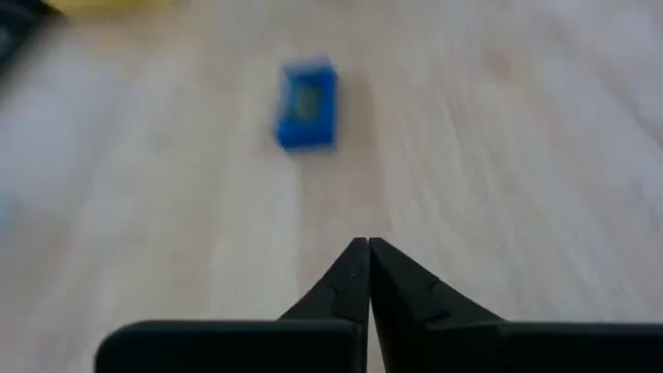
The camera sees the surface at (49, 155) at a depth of 231 mm.
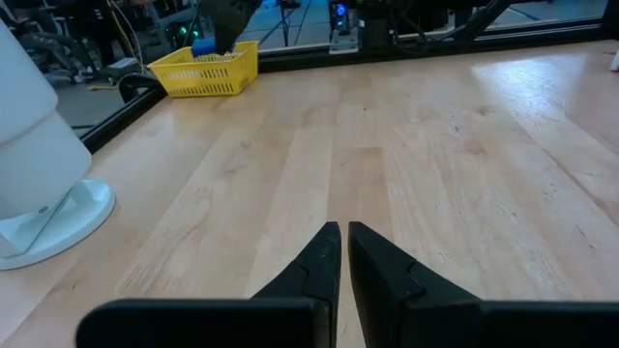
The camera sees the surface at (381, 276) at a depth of 70 mm.
